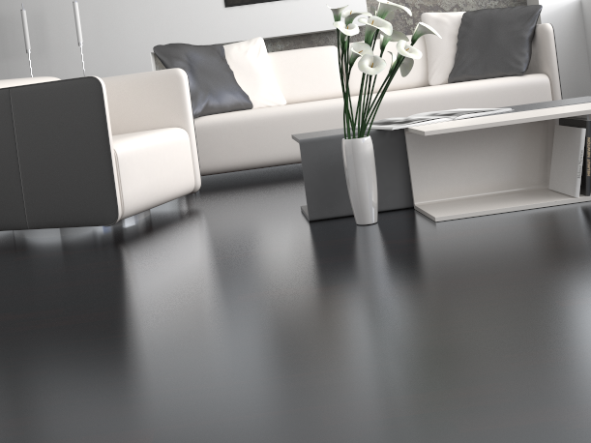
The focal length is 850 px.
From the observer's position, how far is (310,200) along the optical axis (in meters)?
3.27

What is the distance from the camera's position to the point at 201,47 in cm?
496

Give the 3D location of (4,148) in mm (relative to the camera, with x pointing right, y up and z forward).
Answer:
(-1239, 304, 3557)

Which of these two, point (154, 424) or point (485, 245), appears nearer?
point (154, 424)

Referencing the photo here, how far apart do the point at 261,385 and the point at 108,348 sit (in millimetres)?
493

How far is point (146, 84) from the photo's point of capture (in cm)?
405

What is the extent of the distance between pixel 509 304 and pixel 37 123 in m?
2.22

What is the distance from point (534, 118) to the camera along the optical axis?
2.98 metres

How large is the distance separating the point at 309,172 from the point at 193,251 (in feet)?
1.85

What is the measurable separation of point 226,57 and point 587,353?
384cm

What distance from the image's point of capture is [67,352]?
6.61 ft

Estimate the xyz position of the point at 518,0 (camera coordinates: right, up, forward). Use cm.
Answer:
(196, 193, 739)

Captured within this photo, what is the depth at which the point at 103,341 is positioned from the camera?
2.06 meters

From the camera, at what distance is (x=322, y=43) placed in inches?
289

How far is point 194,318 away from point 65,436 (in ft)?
2.17

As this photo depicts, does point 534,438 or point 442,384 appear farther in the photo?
point 442,384

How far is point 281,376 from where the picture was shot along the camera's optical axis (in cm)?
171

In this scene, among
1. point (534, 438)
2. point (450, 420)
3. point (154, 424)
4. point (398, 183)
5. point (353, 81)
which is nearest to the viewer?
point (534, 438)

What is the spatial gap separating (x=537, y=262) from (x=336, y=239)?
2.54ft

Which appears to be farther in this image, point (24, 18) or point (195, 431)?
point (24, 18)

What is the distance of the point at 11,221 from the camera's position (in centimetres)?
362

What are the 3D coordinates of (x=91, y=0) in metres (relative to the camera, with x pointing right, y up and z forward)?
(-1.71, 1.83, 6.87)

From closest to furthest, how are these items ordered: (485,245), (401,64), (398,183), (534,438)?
(534,438)
(485,245)
(401,64)
(398,183)
